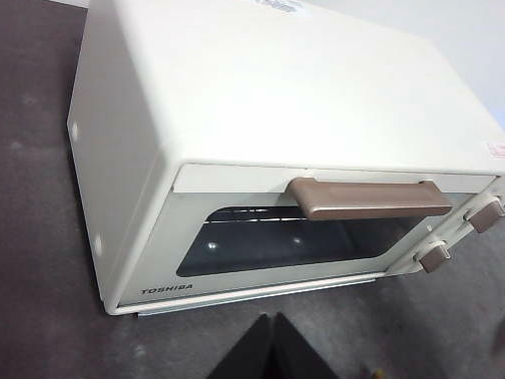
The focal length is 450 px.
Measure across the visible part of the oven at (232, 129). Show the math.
True span ≈ 39.2 cm
Edge pixels: (72, 153), (472, 94)
Span in pixels = √((472 − 72)² + (153 − 94)²) = 404 px
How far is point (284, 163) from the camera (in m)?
0.263
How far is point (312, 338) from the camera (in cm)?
45.3
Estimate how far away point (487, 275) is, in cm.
66.1
